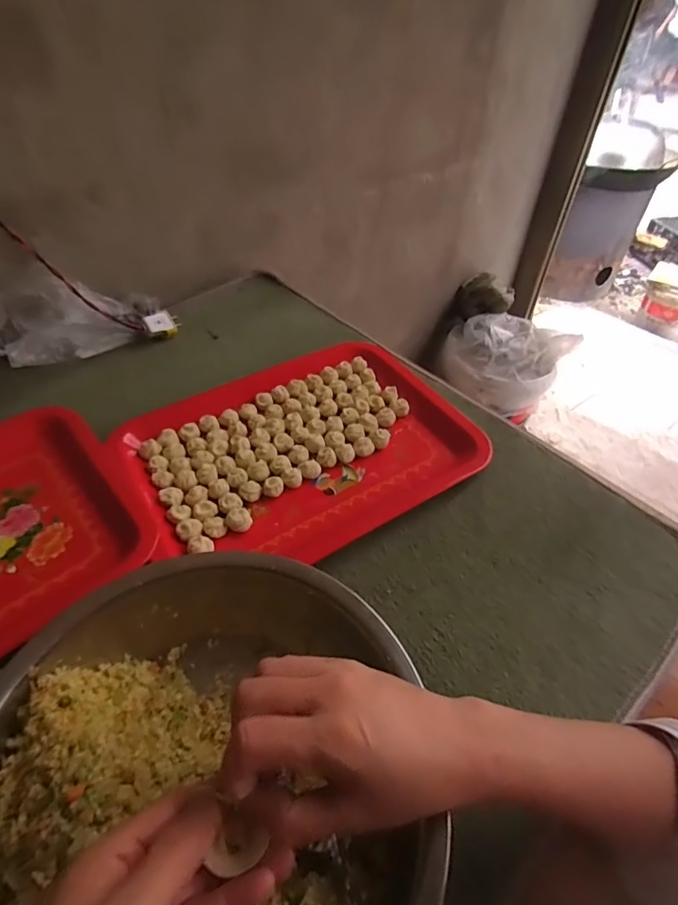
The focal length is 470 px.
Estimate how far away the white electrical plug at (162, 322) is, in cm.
68.6
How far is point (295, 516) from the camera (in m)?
0.522
